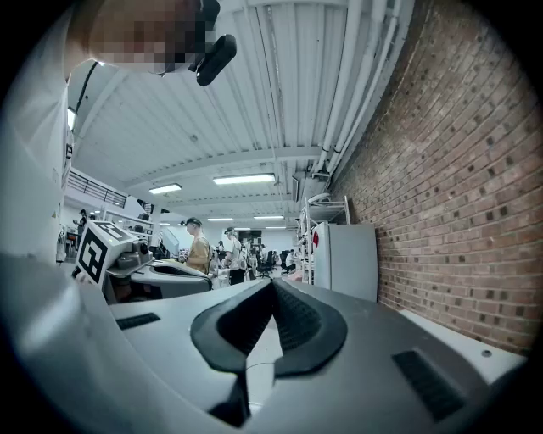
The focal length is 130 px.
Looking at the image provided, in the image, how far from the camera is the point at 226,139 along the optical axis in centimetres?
180.5

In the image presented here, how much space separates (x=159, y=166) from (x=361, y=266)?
3899 millimetres

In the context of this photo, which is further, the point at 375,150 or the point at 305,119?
the point at 305,119

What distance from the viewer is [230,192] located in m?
3.62

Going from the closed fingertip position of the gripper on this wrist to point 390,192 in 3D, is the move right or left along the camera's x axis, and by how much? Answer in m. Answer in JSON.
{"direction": "right", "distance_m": 1.047}

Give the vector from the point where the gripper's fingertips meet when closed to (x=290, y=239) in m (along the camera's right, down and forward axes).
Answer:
(0.652, 0.832, 4.549)

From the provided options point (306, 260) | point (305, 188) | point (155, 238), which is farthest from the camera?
point (155, 238)

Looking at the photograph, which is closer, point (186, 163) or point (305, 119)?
point (305, 119)

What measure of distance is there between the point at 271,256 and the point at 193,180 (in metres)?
3.70

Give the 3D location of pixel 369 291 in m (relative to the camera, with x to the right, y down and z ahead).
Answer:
(0.911, 0.717, 0.940)

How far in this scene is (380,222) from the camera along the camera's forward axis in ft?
3.47

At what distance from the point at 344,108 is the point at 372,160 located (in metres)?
0.74

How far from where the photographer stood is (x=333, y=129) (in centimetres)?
117.2

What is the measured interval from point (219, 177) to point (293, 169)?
1.51 meters

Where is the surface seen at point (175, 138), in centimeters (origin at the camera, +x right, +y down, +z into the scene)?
(-162.1, -127.8, 163.0)

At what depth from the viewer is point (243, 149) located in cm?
203.3

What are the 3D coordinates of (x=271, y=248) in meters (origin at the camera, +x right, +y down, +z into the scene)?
(-0.075, 1.236, 4.668)

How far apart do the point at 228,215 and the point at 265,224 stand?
4.301ft

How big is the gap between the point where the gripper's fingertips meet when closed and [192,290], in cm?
10.3

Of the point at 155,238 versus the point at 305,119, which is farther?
the point at 155,238

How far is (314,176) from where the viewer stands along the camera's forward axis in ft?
7.49

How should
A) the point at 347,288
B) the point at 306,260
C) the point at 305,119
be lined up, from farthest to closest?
the point at 306,260, the point at 305,119, the point at 347,288

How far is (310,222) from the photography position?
1.78m

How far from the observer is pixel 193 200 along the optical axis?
398.8cm

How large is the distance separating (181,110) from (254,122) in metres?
1.05

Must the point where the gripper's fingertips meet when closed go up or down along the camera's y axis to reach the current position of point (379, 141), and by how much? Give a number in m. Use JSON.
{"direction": "up", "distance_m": 0.777}

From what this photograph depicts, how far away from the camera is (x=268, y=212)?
14.111ft
